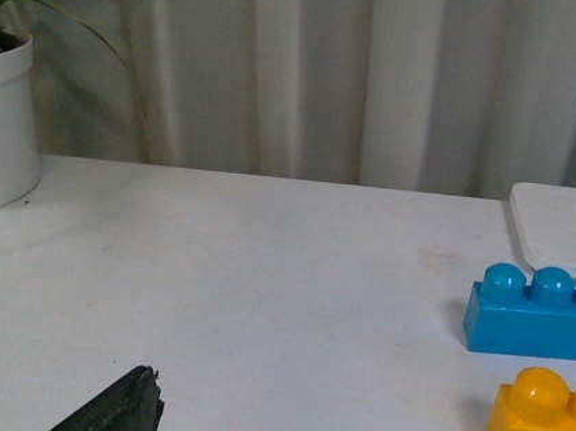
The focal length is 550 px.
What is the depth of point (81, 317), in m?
0.39
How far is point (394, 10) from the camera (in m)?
0.55
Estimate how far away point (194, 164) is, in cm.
66.4
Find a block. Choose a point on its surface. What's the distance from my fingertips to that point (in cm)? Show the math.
Where the fingertips would meet: at (384, 385), depth ≈ 10.2 cm
Block: at (544, 318), depth ≈ 35.5 cm
Forward = object depth − fingertip depth = 35.5 − 10.2 = 25.3 cm
Right of the fingertips ≈ 12.9 cm
Down from the fingertips ≈ 0.3 cm
Straight-line distance = √(forward² + right² + down²) = √(25.3² + 12.9² + 0.3²) = 28.4 cm
